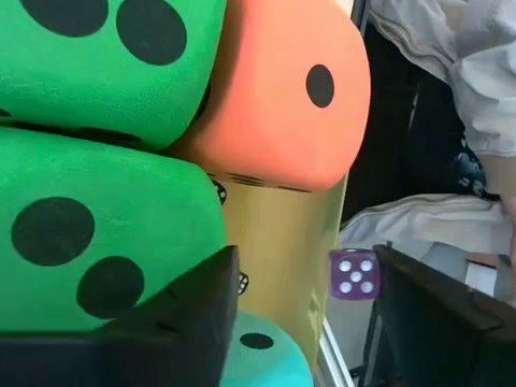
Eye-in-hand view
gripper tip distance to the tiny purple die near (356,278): 1.7 cm.
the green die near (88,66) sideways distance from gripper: Left by 5.3 cm.
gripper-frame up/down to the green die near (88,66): Up by 5.6 cm.
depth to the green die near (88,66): 7.8 cm.
